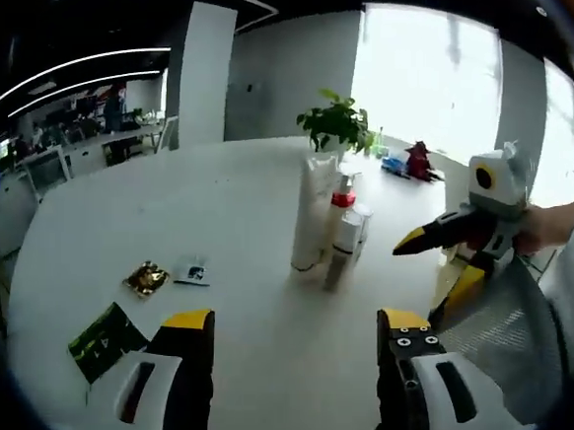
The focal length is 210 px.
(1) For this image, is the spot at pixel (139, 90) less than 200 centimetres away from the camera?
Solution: No
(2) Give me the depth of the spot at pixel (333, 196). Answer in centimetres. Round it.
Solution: 26 centimetres
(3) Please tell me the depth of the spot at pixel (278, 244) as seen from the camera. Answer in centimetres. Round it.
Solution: 38 centimetres
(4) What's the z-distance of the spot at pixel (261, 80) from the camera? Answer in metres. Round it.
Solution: 2.82 metres
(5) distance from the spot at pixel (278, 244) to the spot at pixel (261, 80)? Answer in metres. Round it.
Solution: 3.31 metres
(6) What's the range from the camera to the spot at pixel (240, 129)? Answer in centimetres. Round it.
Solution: 341 centimetres
